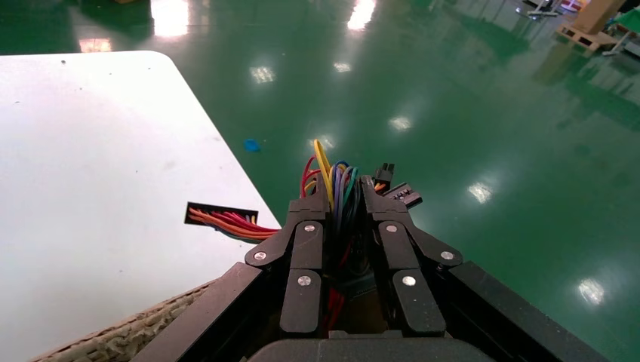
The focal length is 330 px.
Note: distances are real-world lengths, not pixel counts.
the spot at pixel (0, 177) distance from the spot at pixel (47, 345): 261 mm
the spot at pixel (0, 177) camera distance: 460 mm
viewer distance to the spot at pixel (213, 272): 462 mm
